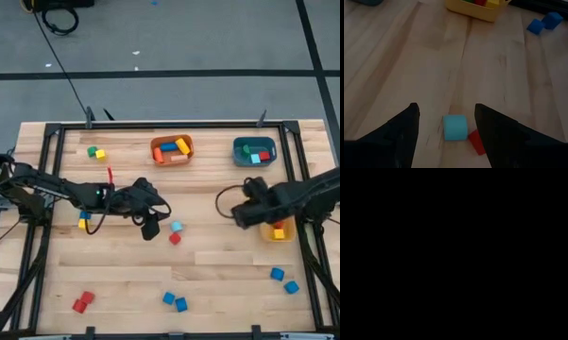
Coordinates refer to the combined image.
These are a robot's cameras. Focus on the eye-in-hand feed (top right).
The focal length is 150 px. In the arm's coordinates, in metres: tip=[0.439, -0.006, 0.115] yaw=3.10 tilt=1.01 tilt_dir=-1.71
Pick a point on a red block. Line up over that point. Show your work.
Red block: pixel (476, 141)
Where the gripper would land: (431, 151)
Error right in the picture ≈ 0.057 m
Error up in the picture ≈ 0.010 m
Picture right, in the arm's axes = (cos(yaw), sin(yaw)) = (cos(3.10), sin(3.10)) = (-0.999, 0.042)
Picture up, in the arm's axes = (-sin(yaw), cos(yaw)) = (-0.042, -0.999)
Move = error right · picture right + error up · picture up = 0.057 · (-0.999, 0.042) + 0.010 · (-0.042, -0.999) = (-0.057, -0.008) m
Target = tip + move = (0.439, -0.006) + (-0.057, -0.008) = (0.382, -0.014) m
Length of the move = √((-0.057)² + (-0.008)²) = 0.058 m
Lined up before moving (within 0.02 m)? 0.058 ≥ 0.02, so no
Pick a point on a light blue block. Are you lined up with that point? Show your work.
Light blue block: pixel (454, 127)
Where the gripper would land: (431, 151)
Error right in the picture ≈ 0.027 m
Error up in the picture ≈ 0.025 m
Picture right, in the arm's axes = (cos(yaw), sin(yaw)) = (cos(3.10), sin(3.10)) = (-0.999, 0.042)
Picture up, in the arm's axes = (-sin(yaw), cos(yaw)) = (-0.042, -0.999)
Move = error right · picture right + error up · picture up = 0.027 · (-0.999, 0.042) + 0.025 · (-0.042, -0.999) = (-0.028, -0.024) m
Target = tip + move = (0.439, -0.006) + (-0.028, -0.024) = (0.411, -0.030) m
Length of the move = √((-0.028)² + (-0.024)²) = 0.037 m
Lined up (within 0.02 m)? 0.037 ≥ 0.02, so no
